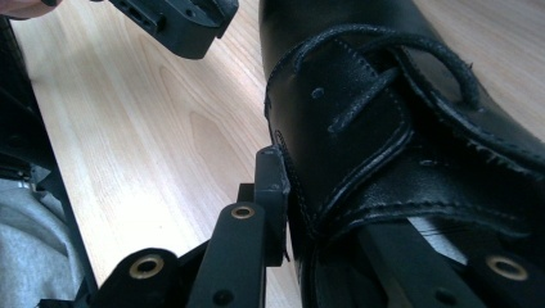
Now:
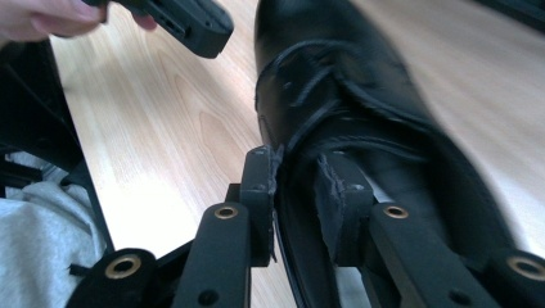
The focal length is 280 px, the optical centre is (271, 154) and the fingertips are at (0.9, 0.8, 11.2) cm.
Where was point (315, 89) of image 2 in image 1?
[368, 106]
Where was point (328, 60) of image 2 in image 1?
[382, 59]
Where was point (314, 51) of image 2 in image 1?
[358, 43]
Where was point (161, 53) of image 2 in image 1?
[142, 38]
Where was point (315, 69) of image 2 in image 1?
[363, 72]
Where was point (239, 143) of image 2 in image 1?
[239, 151]
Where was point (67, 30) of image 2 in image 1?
[15, 11]
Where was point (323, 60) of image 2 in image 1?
[374, 58]
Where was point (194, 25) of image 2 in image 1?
[170, 13]
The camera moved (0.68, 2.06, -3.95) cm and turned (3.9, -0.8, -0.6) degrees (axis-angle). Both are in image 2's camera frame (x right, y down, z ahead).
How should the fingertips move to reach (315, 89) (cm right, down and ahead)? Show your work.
Match in image 1: (368, 106)
Lens distortion: small
Without the rotation = (368, 106) rotated by (-3.9, 0.8, 0.6) degrees = (372, 126)
Parallax in x = 372 - 315 = 57 px
Pixels from centre = 372 - 271 = 101 px
Depth = (focal length × move right - pixels from centre × move ahead) / parallax = (280 × 0.68 - 101 × (-3.95)) / 57 = (190.4 - (-398.95)) / 57 = 589.35 / 57 = 10.3 cm
Right of the camera = (x - centre x) × depth / focal length = (315 - 271) × 10.3 / 280 = 1.6 cm
Down from the camera = (y - centre y) × depth / focal length = (89 - 154) × 10.3 / 280 = -2.4 cm
Offset = (right, down, depth) - fingertips = (1.6, -2.4, 10.3) - (0.9, 0.8, 11.2) = (0.7, -3.2, -0.9) cm
Between the fingers? no
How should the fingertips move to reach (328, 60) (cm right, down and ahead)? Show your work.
Match in image 1: (382, 59)
Lens distortion: small
Without the rotation = (382, 59) rotated by (-3.9, 0.8, 0.6) degrees = (385, 80)
Parallax in x = 385 - 328 = 57 px
Pixels from centre = 385 - 271 = 114 px
Depth = (focal length × move right - pixels from centre × move ahead) / parallax = (280 × 0.68 - 114 × (-3.95)) / 57 = (190.4 - (-450.3)) / 57 = 640.7 / 57 = 11.2 cm
Right of the camera = (x - centre x) × depth / focal length = (328 - 271) × 11.2 / 280 = 2.3 cm
Down from the camera = (y - centre y) × depth / focal length = (60 - 154) × 11.2 / 280 = -3.8 cm
Offset = (right, down, depth) - fingertips = (2.3, -3.8, 11.2) - (0.9, 0.8, 11.2) = (1.4, -4.6, 0.0) cm
Between the fingers? no
